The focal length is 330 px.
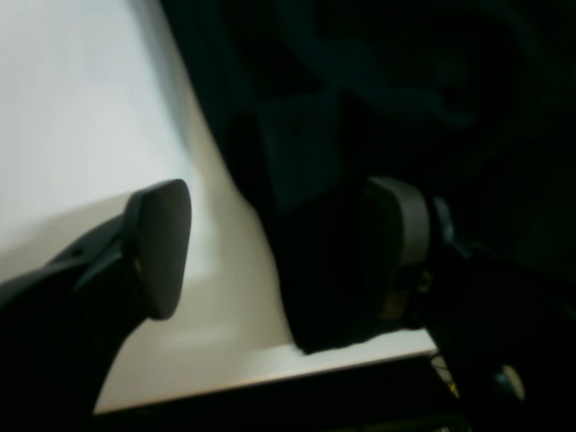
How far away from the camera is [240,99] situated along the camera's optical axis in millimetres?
111

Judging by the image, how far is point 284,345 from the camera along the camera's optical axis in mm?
137

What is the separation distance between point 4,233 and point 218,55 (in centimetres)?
12.2

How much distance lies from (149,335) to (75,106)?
0.329ft

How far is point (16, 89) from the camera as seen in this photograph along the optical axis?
13.2 cm

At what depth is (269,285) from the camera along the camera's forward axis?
0.13 m

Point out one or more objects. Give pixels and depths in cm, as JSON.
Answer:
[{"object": "cloth", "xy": [326, 270], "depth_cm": 11.8}]

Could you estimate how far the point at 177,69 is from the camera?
0.12m

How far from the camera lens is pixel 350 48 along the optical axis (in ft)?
0.38

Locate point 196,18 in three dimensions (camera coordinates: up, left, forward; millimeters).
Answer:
(74, 34, 121)

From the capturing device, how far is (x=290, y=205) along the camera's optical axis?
4.43 inches

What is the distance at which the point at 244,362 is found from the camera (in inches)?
5.50

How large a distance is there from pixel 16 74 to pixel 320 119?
0.416ft

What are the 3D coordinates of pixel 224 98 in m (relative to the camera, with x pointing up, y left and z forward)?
(0.040, 0.022, 0.112)

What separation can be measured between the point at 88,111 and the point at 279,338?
12.2 cm
